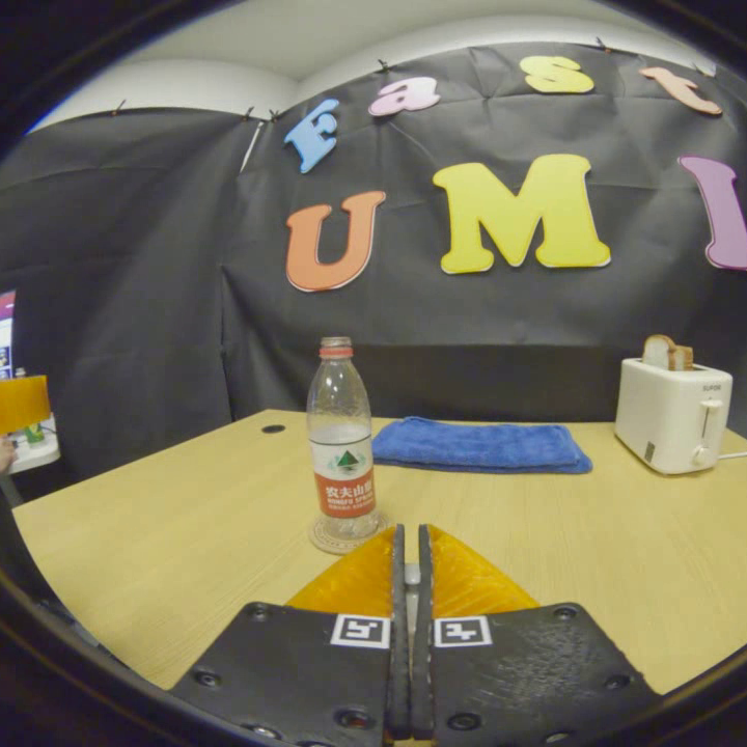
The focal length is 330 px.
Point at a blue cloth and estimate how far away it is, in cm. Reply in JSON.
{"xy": [430, 444], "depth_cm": 54.8}
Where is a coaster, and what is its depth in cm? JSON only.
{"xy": [337, 546], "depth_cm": 30.0}
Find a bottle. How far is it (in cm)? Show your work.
Position in the image: (337, 395)
Edge pixels: (310, 442), (371, 436)
Apparent span = sqrt((371 - 310)^2 + (442 - 436)^2) = 61 px
Real span ≈ 5.9 cm
Depth = focal length * real span / apparent span = 330 * 5.9 / 61 = 31.9 cm
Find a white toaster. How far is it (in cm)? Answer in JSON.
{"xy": [674, 403], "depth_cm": 35.3}
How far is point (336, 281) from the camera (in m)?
0.825
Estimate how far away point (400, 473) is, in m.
0.492
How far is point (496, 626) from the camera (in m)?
0.062
